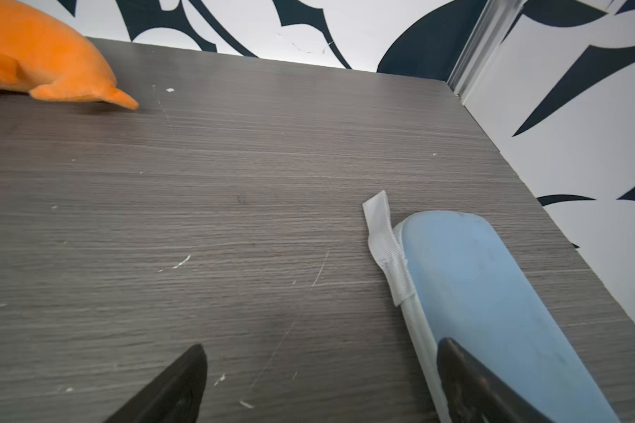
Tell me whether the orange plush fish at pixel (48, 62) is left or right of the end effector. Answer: Left
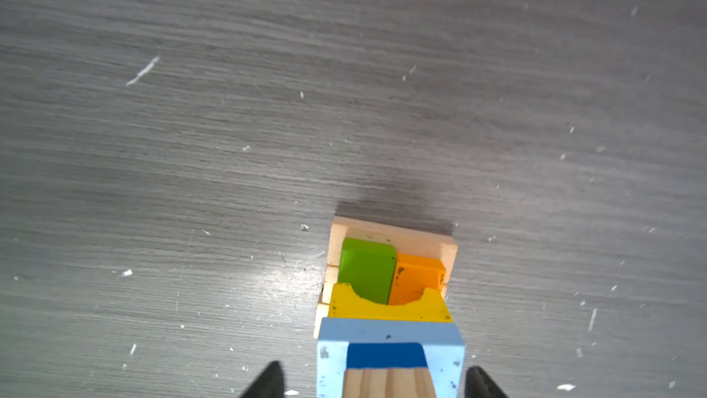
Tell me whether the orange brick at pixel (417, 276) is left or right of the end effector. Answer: Right
